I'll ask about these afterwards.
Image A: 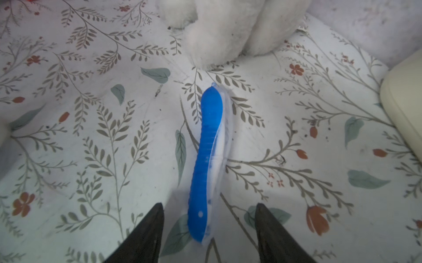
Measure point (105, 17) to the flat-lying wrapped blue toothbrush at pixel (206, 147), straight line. approximately 20.9 cm
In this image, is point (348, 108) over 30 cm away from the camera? no
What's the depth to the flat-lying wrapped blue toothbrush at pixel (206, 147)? approximately 10.0 cm
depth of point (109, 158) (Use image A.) approximately 11.5 cm
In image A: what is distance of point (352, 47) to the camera approximately 16.7 cm
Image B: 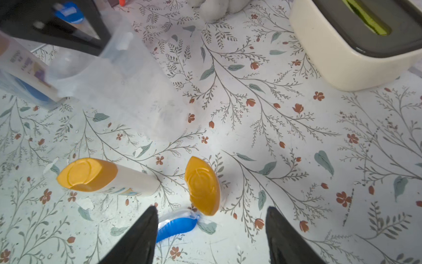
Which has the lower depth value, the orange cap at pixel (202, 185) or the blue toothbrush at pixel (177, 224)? the orange cap
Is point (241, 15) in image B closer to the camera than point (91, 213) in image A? no
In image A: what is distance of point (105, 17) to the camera approximately 18.4 cm
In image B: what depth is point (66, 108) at approximately 32.0 cm
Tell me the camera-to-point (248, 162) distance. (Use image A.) approximately 11.5 cm
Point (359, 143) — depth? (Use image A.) approximately 12.2 cm
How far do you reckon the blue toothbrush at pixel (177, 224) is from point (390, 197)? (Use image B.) approximately 26.5 cm
